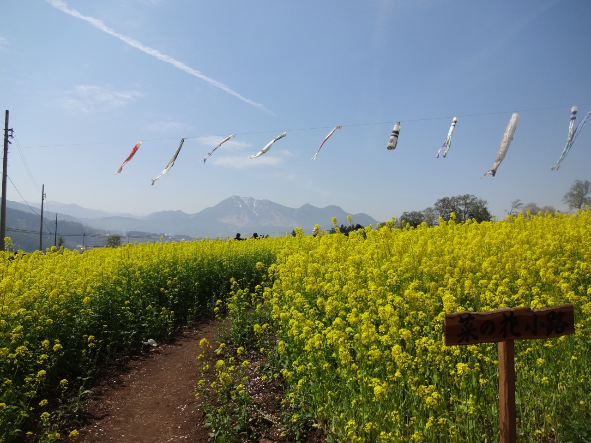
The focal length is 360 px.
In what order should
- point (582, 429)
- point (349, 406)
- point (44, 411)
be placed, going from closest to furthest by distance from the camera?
point (582, 429)
point (349, 406)
point (44, 411)

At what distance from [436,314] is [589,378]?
5.32 ft

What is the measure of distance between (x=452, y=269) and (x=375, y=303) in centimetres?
143

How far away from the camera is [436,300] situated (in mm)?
4684

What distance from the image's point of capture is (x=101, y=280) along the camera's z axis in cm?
801

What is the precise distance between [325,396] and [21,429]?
11.6ft

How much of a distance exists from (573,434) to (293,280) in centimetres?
480

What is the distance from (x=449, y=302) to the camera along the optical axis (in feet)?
12.5

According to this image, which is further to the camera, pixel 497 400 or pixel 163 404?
pixel 163 404

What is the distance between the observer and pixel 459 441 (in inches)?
119

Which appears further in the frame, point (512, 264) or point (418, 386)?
point (512, 264)

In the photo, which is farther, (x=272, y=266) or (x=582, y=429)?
(x=272, y=266)

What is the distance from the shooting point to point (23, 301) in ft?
19.1

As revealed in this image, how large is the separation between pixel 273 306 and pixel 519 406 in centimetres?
332

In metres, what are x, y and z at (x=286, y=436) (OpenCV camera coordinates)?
(-0.10, 2.35, 3.93)

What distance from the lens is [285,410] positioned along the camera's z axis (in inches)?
171

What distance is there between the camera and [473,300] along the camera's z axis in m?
5.07

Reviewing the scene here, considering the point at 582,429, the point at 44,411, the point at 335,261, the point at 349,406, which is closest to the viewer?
the point at 582,429

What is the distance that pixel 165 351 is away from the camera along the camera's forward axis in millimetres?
7410

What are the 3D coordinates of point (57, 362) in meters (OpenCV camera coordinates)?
(-3.64, 2.15, 5.49)

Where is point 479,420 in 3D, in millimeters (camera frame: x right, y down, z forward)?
(1711, 1844, 3340)

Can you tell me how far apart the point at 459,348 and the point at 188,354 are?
5357 millimetres

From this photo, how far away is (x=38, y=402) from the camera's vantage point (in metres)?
4.94
